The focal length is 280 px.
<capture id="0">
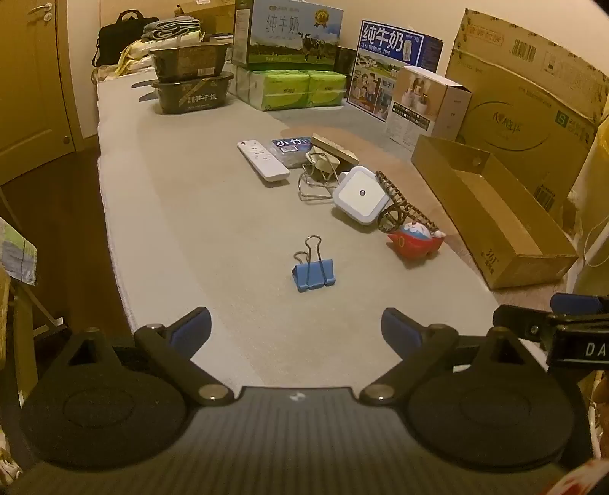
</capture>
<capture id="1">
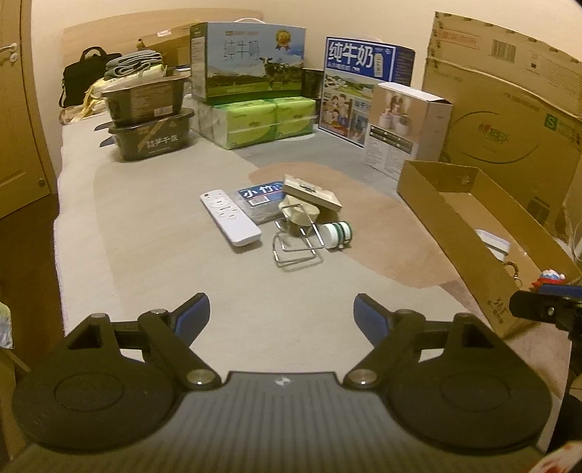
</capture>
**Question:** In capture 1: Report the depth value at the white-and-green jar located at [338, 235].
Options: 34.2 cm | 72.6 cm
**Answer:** 34.2 cm

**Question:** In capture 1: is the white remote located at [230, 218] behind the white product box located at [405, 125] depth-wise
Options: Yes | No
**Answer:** No

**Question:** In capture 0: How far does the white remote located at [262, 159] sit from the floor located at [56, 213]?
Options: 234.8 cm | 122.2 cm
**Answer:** 122.2 cm

